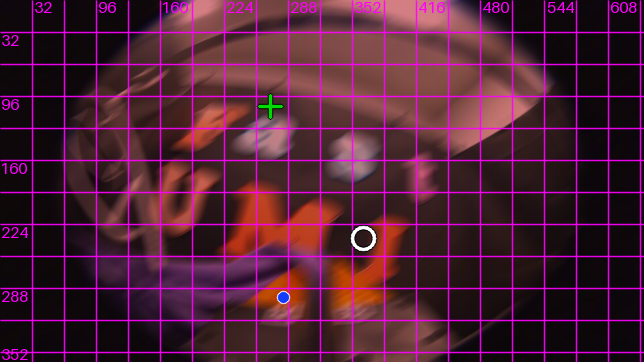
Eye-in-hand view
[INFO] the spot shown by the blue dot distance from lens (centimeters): 7.7
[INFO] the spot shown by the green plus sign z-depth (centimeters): 77.9
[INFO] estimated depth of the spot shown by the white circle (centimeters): 61.6
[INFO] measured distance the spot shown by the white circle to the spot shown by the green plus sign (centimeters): 81.3
